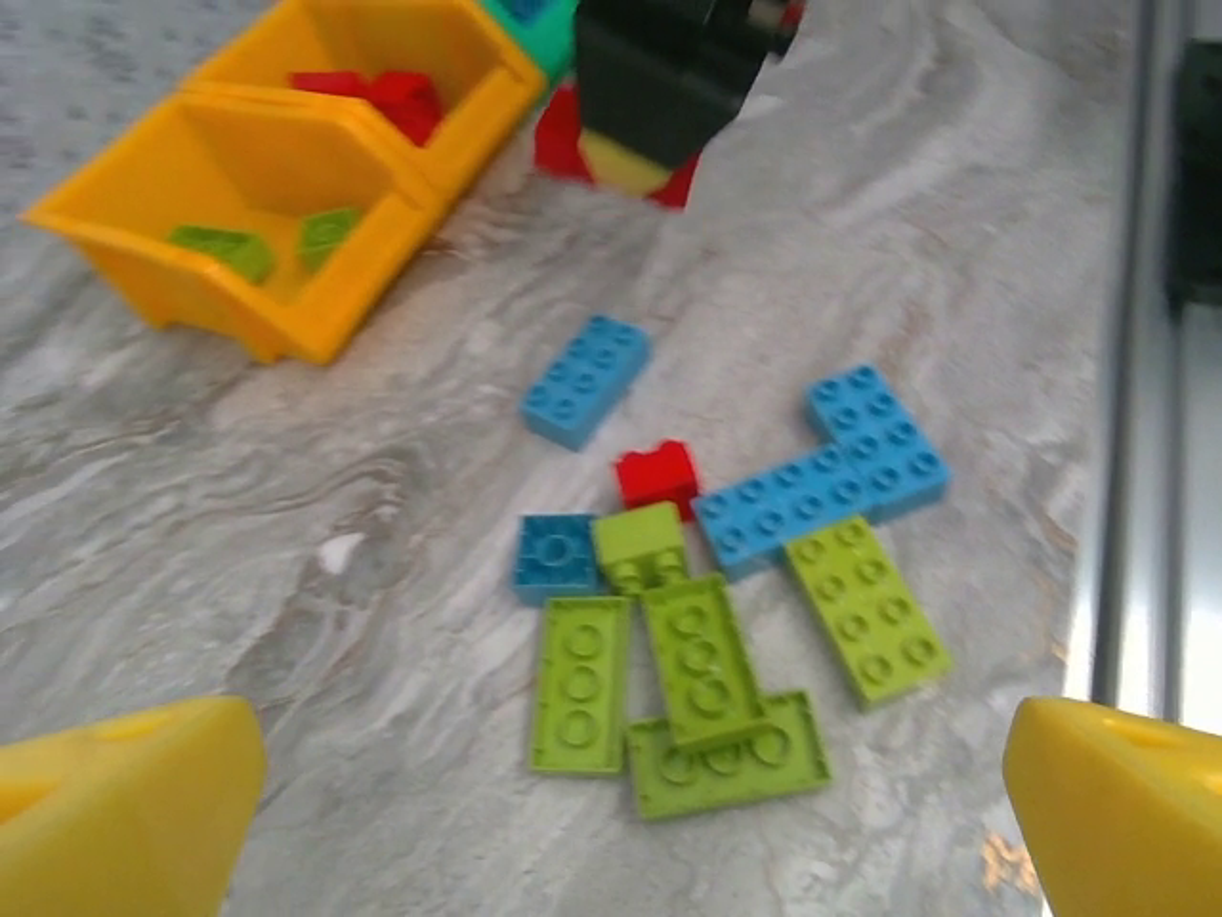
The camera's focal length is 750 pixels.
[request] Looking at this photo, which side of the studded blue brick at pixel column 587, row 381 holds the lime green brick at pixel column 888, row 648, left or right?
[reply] Right.
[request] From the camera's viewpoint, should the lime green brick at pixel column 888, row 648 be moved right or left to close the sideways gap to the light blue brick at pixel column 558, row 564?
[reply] Left.
